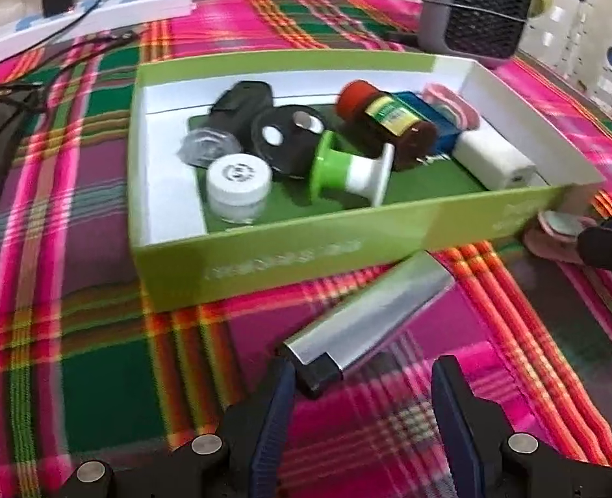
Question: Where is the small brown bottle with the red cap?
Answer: The brown bottle is inside the open box, among other small items.

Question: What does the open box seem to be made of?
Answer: Cardboard

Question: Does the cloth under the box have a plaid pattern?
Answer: Yes, the cloth has a plaid pattern.

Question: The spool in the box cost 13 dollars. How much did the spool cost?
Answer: 13 dollars

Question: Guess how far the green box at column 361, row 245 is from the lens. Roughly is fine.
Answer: 15 cm.

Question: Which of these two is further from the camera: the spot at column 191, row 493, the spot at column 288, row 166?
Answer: The spot at column 288, row 166.

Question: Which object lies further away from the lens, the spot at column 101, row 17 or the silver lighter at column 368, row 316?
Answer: The spot at column 101, row 17.

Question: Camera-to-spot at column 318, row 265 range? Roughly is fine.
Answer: 15 cm.

